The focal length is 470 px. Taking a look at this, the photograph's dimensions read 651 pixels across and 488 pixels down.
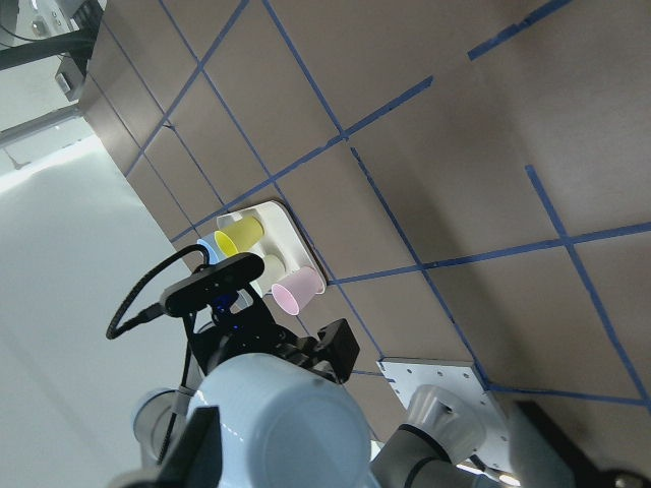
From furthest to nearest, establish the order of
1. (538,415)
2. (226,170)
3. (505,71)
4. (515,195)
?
(226,170) > (515,195) > (505,71) > (538,415)

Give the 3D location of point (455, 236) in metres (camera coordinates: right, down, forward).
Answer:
(0.178, -0.011, 0.662)

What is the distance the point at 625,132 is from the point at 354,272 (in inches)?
20.41

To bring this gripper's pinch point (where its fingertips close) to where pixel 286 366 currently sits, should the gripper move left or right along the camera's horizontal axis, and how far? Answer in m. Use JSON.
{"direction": "left", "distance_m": 0.033}

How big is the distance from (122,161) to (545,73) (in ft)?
4.046

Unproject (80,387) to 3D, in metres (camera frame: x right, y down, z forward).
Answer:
(-1.092, 0.637, 2.090)

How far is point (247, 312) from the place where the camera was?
37.8 cm

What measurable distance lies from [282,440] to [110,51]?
110.6cm

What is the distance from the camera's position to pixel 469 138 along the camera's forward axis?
0.564m

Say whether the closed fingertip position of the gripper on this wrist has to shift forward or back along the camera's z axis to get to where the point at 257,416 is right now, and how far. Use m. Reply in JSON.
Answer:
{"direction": "forward", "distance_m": 0.060}

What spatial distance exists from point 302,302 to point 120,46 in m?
0.679

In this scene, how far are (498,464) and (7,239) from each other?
7.078 feet

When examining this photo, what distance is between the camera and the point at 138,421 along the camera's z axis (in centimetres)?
54.9

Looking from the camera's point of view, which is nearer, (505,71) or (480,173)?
(505,71)

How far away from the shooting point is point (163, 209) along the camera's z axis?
1370 millimetres

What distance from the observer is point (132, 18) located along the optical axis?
3.046 ft

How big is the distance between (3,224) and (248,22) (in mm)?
1922

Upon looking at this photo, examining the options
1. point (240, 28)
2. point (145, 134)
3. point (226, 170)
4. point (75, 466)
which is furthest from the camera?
point (75, 466)

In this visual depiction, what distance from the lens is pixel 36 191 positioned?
2183mm

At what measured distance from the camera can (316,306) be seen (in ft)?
3.463

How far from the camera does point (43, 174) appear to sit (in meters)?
2.212

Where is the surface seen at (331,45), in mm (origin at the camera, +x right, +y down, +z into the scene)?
(5, -265, 629)

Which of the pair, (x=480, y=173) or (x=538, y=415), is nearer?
(x=538, y=415)

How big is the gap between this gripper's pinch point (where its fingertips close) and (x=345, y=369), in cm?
16.5

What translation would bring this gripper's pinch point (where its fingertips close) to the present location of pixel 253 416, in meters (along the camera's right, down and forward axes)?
(-0.046, 0.023, 0.062)

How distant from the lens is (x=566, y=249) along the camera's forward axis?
1.819 feet

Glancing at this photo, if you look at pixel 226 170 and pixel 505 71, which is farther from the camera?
pixel 226 170
